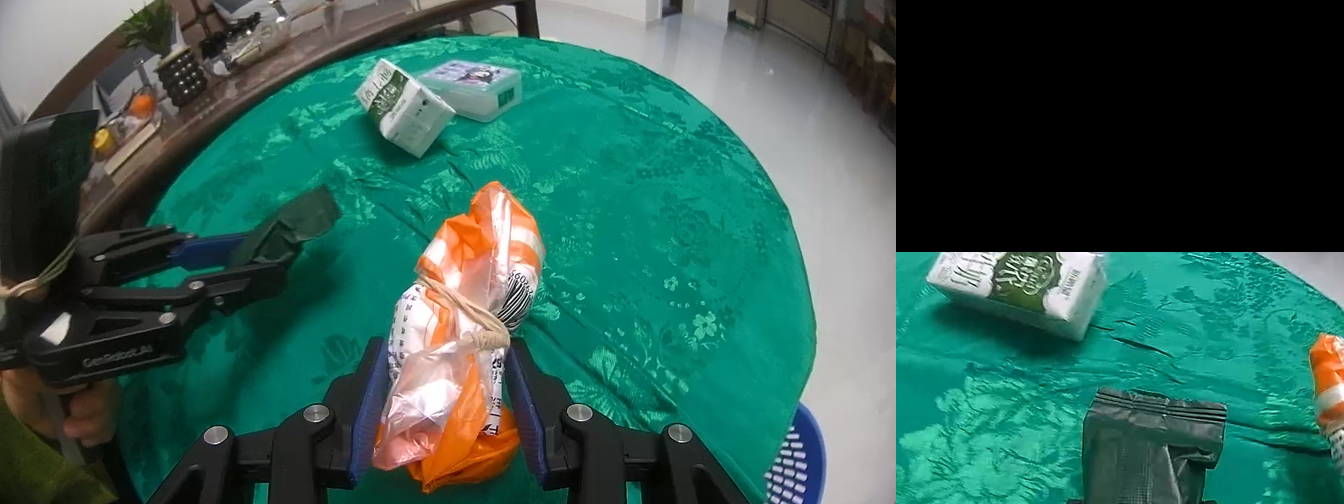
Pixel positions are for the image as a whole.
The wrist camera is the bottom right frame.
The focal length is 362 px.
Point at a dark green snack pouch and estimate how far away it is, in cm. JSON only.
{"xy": [1150, 483], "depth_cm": 11.2}
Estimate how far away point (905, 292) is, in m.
0.248
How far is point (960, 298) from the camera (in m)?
0.219
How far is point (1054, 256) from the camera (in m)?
0.202
